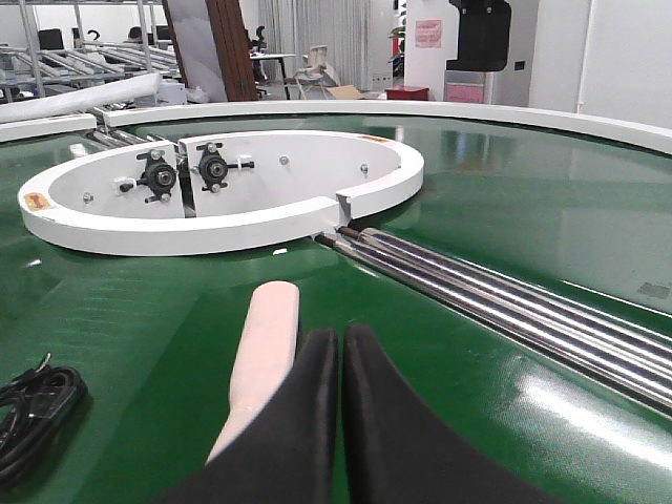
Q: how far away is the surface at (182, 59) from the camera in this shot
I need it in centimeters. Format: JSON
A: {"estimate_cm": 228.0}
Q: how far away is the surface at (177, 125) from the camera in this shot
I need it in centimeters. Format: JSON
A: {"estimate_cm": 152.8}
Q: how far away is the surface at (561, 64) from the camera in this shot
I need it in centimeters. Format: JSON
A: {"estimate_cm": 327.9}
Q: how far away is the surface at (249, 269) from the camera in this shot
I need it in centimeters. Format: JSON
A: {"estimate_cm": 58.2}
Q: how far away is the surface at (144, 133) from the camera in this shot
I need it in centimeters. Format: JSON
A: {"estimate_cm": 141.3}
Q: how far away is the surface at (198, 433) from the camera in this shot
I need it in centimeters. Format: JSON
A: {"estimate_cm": 35.0}
